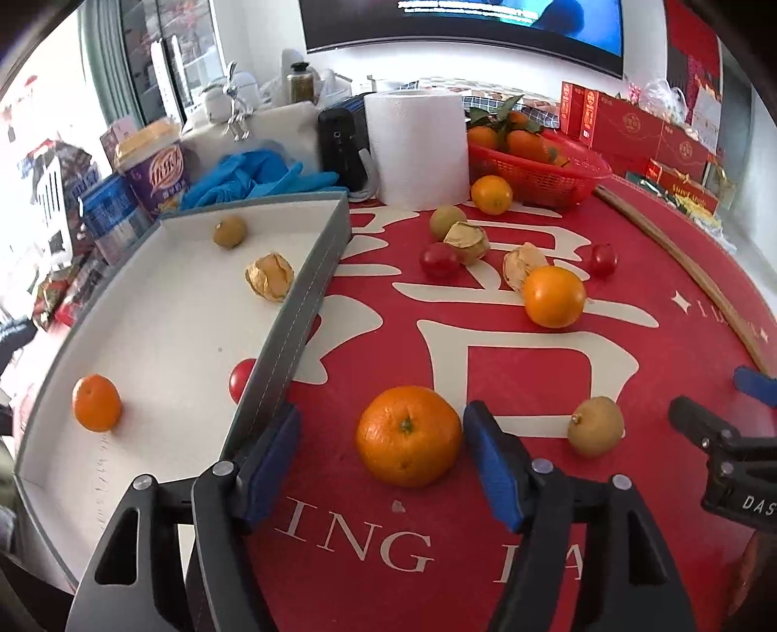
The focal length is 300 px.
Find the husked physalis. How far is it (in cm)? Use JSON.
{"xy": [270, 276], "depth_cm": 16.1}
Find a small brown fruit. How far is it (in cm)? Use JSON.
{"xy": [229, 231], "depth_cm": 21.1}
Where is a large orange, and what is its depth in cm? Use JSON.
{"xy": [408, 435], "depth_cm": 9.4}
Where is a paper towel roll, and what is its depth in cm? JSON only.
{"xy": [418, 146], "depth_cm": 19.1}
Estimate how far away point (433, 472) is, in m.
0.095
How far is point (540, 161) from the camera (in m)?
0.204
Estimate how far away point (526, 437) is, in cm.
11.3
